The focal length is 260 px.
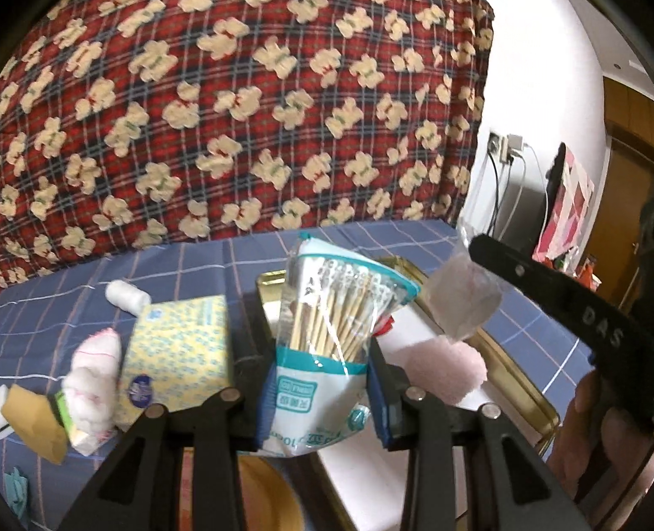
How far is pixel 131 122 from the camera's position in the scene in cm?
25.8

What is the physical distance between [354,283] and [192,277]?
1.013 ft

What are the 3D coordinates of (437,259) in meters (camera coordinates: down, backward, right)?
(-0.014, -0.457, 0.210)

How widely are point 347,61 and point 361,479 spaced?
22.72 inches

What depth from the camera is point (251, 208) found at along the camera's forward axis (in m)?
0.46

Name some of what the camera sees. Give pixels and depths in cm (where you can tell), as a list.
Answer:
- red patterned blanket (246,98): 33.4 cm
- yellow tissue pack (179,350): 16.5 cm
- tan sponge (34,426)
- white roll (126,296): 25.1 cm
- round gold lid (267,502)
- pink-white plush (90,380)

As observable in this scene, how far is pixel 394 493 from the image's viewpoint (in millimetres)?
127

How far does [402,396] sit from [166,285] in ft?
1.16

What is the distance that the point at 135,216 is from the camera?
0.35 m

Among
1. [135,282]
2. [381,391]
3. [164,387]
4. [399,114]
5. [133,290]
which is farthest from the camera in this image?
[399,114]

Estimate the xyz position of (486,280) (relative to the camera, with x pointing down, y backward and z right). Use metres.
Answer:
(0.008, -0.131, 0.095)

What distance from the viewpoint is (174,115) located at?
0.954 feet

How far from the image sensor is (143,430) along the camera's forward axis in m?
0.05

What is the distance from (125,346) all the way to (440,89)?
2.476 ft

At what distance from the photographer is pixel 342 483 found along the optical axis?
13.5 cm

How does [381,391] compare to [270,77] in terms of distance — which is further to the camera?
[270,77]

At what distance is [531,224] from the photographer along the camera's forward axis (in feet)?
2.52

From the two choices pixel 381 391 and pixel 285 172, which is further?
pixel 285 172
